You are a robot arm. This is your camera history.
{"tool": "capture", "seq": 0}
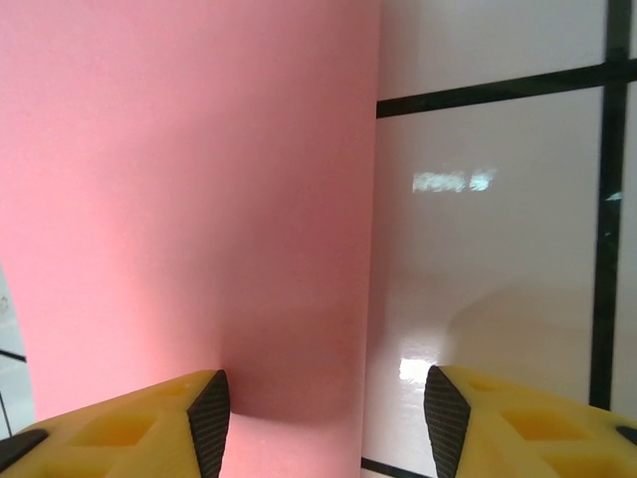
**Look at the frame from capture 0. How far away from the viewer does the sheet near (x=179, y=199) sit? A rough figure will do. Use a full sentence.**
The picture puts the sheet near (x=179, y=199) at a depth of 11 cm.

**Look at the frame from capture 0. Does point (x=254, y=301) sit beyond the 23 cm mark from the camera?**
no

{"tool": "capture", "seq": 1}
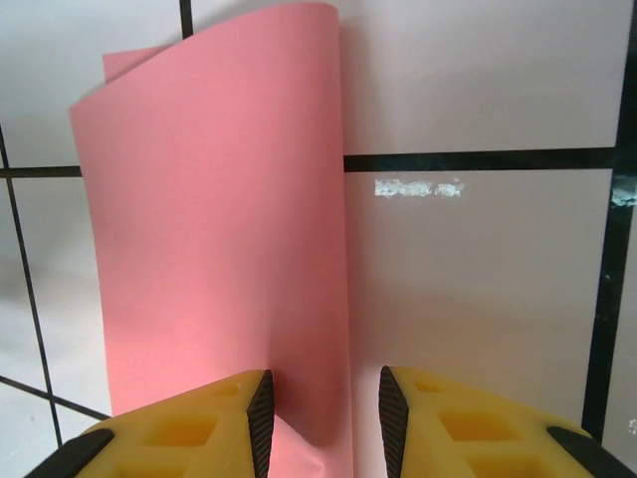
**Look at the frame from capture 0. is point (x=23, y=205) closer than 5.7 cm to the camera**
no

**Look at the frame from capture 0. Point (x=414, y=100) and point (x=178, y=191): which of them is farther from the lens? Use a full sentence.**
As for point (x=414, y=100) and point (x=178, y=191), the farther away is point (x=178, y=191).

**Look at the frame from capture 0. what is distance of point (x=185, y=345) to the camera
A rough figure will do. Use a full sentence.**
Point (x=185, y=345) appears at a camera distance of 12 cm.

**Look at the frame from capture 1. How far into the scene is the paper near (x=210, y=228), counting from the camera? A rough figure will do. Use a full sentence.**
The picture puts the paper near (x=210, y=228) at a depth of 10 cm.

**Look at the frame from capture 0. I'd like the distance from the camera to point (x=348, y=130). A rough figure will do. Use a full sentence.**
The camera is separated from point (x=348, y=130) by 9 cm.

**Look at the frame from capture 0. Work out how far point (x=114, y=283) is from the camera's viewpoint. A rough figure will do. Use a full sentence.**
The camera's distance to point (x=114, y=283) comes out to 13 cm.

